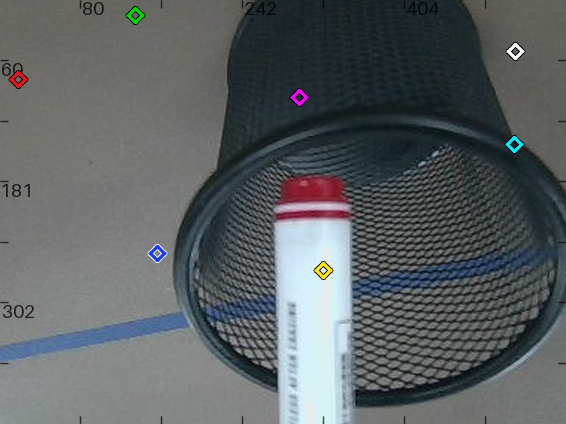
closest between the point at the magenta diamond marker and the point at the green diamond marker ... The point at the magenta diamond marker
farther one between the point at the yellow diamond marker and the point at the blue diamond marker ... The point at the blue diamond marker
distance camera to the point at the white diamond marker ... 9in
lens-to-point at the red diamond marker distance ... 10in
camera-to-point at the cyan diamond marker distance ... 6in
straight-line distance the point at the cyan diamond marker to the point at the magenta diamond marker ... 2in
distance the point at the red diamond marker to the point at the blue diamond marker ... 4in
